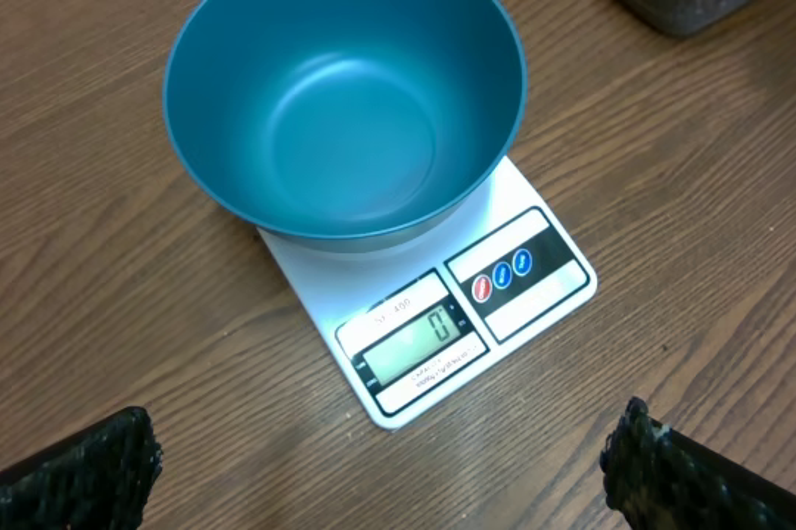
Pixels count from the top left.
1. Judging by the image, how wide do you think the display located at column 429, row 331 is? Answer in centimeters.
About 2.1 cm across.
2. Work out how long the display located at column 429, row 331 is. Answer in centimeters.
It comes to about 5.1 cm.
